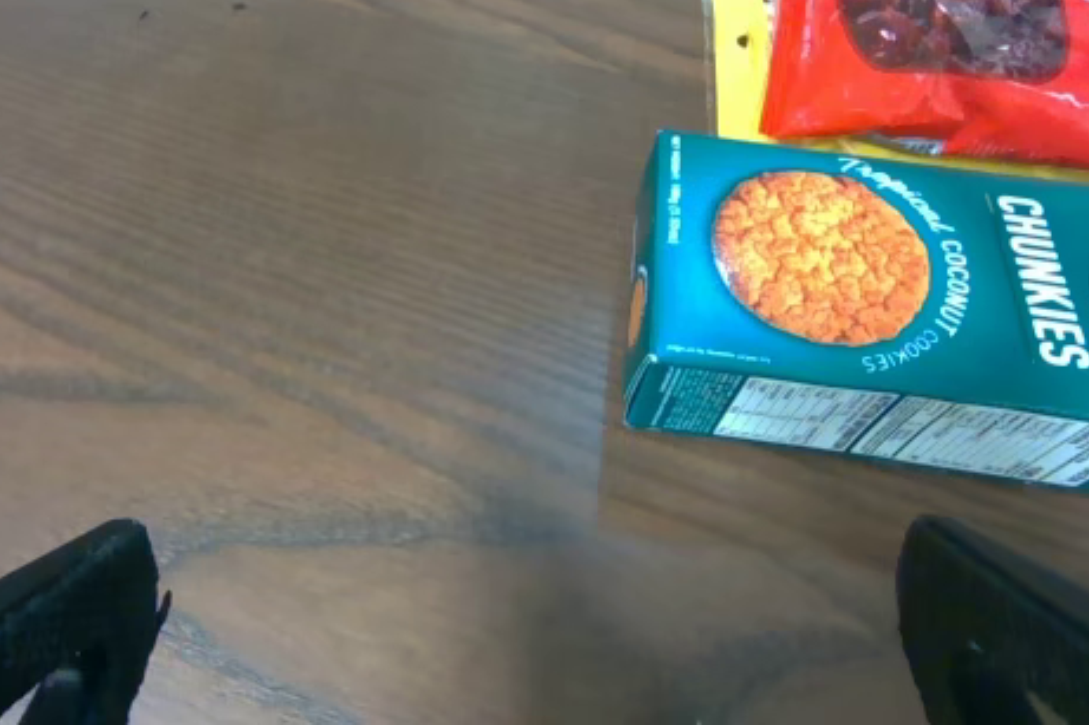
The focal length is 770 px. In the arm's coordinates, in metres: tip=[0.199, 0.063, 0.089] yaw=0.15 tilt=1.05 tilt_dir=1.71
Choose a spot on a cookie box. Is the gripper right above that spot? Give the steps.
Cookie box: at (948, 324)
Spot straight below the gripper: (505, 701)
Offset right in the picture ≈ 0.107 m
Offset up in the picture ≈ 0.077 m
Picture right, in the arm's axes = (cos(yaw), sin(yaw)) = (cos(0.15), sin(0.15)) = (0.989, 0.149)
Picture up, in the arm's axes = (-sin(yaw), cos(yaw)) = (-0.149, 0.989)
Move = offset right · picture right + offset up · picture up = 0.107 · (0.989, 0.149) + 0.077 · (-0.149, 0.989) = (0.094, 0.092) m
New position = tip + move = (0.199, 0.063) + (0.094, 0.092) = (0.293, 0.155) m
Distance to move = √(0.094² + 0.092²) = 0.132 m
Lined up (within 0.02 m)? 0.132 ≥ 0.02, so no
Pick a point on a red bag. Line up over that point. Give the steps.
Red bag: at (995, 5)
Spot straight below the gripper: (505, 701)
Offset right in the picture ≈ 0.152 m
Offset up in the picture ≈ 0.190 m
Picture right, in the arm's axes = (cos(yaw), sin(yaw)) = (cos(0.15), sin(0.15)) = (0.989, 0.149)
Picture up, in the arm's axes = (-sin(yaw), cos(yaw)) = (-0.149, 0.989)
Move = offset right · picture right + offset up · picture up = 0.152 · (0.989, 0.149) + 0.190 · (-0.149, 0.989) = (0.122, 0.211) m
New position = tip + move = (0.199, 0.063) + (0.122, 0.211) = (0.321, 0.274) m
Distance to move = √(0.122² + 0.211²) = 0.244 m
Lined up before the move (within 0.02 m)? 0.244 ≥ 0.02, so no
